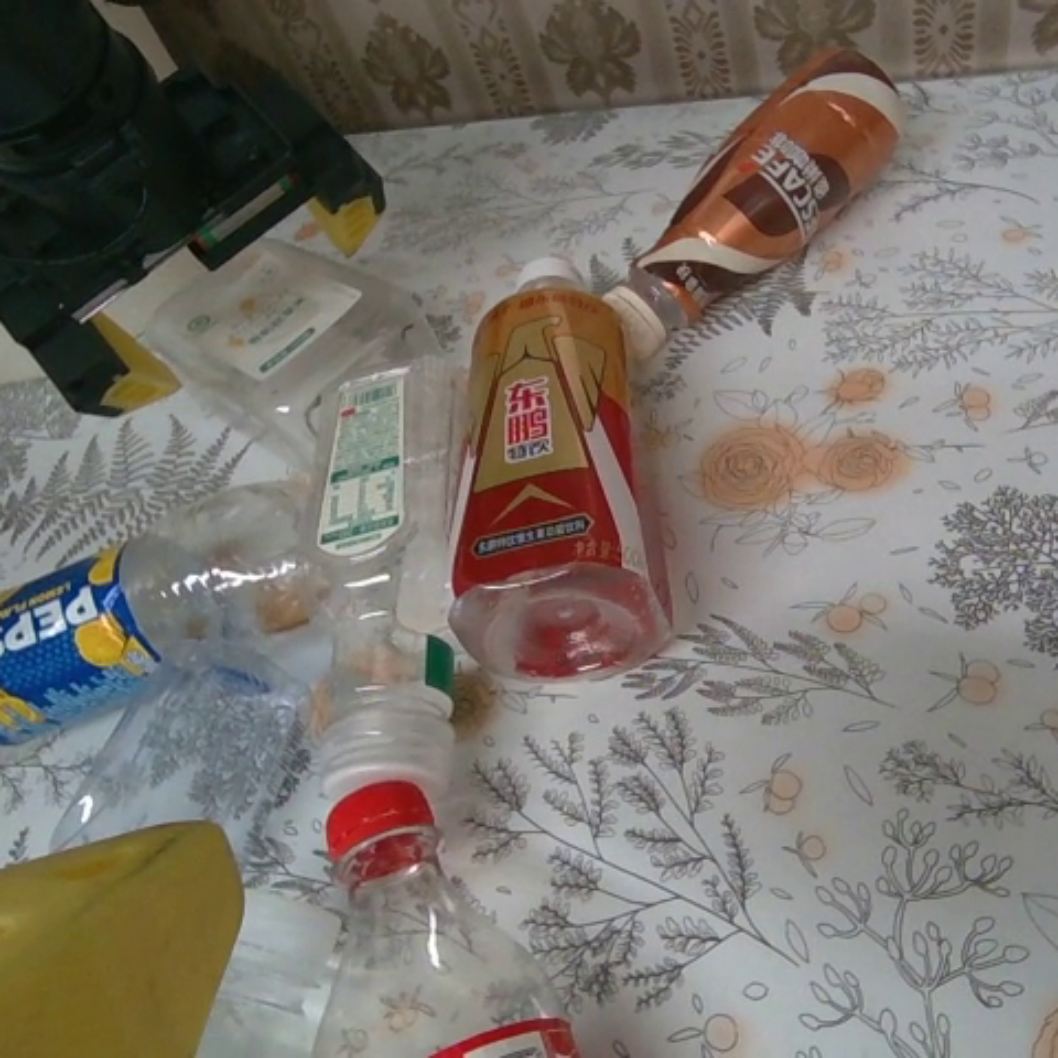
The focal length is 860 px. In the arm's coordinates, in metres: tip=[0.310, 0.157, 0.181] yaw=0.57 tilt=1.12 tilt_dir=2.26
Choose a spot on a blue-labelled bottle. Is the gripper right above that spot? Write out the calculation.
Blue-labelled bottle: at (67, 644)
Going straight down, the gripper lands at: (828, 1053)
Error right in the image: about -0.243 m
Error up in the image: about 0.128 m
Image right, in the arm's axes = (cos(yaw), sin(yaw)) = (cos(0.57), sin(0.57)) = (0.842, 0.540)
Image up, in the arm's axes = (-sin(yaw), cos(yaw)) = (-0.540, 0.842)
Move = error right * image right + error up * image up = -0.243 * (0.842, 0.540) + 0.128 * (-0.540, 0.842) = (-0.274, -0.023) m
Target = tip + move = (0.310, 0.157) + (-0.274, -0.023) = (0.036, 0.134) m
Distance to move = sqrt((-0.274)^2 + (-0.023)^2) = 0.275 m
Lined up (within 0.02 m)? 0.275 >= 0.02, so no
